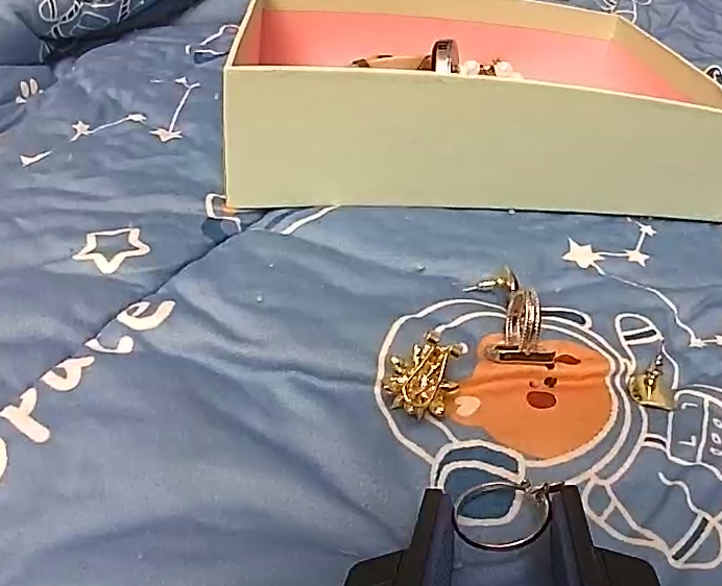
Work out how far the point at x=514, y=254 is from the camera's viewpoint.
20.2cm or so.
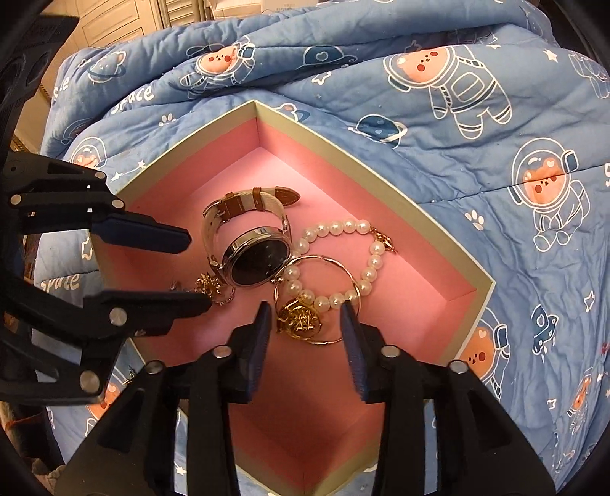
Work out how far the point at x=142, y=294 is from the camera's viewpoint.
7.7cm or so.
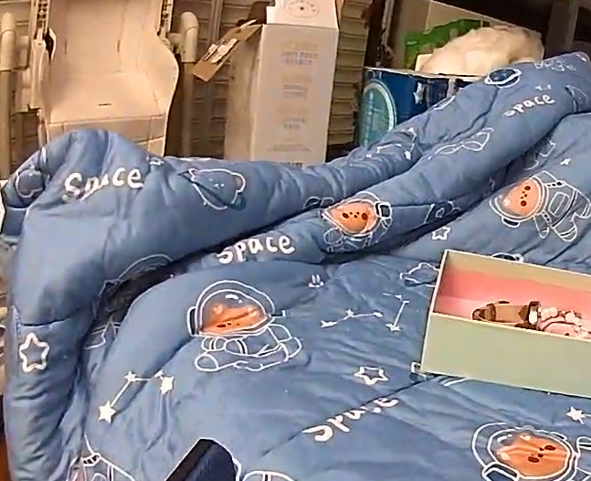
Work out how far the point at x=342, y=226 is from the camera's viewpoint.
56.3cm or so.
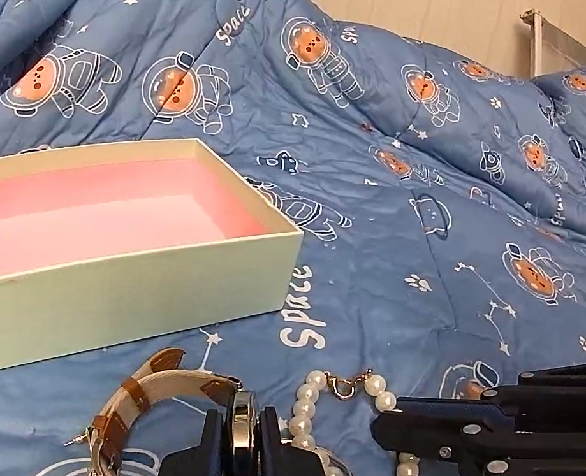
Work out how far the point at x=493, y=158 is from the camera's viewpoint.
56.2cm or so.
